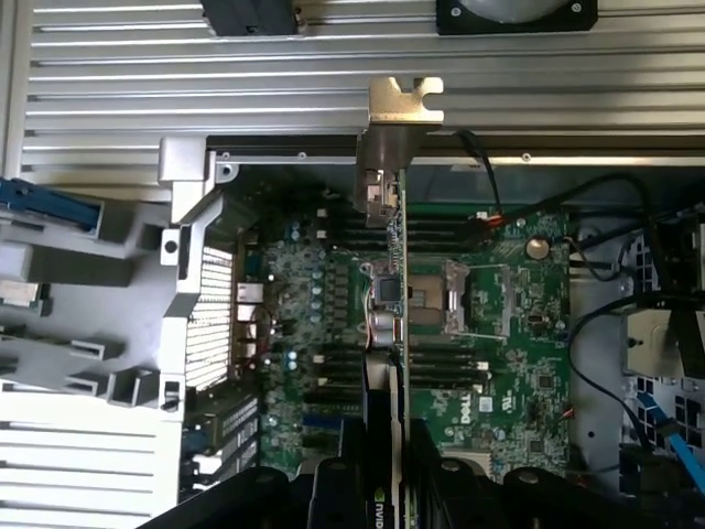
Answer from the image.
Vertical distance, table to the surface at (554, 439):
0.022m
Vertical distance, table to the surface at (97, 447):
0.000m
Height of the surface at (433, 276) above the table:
0.022m
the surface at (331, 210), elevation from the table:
0.028m
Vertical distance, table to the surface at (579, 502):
0.338m
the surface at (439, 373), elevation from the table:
0.025m
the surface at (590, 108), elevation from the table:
0.000m
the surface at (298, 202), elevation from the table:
0.021m
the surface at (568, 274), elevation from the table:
0.021m
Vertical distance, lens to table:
0.433m
